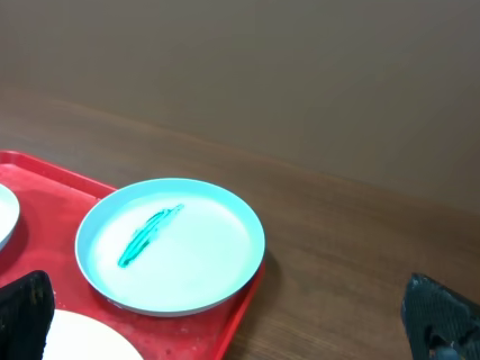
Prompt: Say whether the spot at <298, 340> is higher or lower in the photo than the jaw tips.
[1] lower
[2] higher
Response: [1]

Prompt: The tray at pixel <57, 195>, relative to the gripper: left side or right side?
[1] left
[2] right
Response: [1]

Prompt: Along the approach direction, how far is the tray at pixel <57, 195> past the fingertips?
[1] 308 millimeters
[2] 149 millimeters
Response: [1]

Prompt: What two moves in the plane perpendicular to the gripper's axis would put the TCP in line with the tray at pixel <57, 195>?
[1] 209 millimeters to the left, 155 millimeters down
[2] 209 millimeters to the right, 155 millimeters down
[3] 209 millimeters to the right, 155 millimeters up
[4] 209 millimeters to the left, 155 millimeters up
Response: [1]

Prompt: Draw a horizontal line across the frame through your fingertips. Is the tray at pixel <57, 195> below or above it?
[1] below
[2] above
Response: [2]

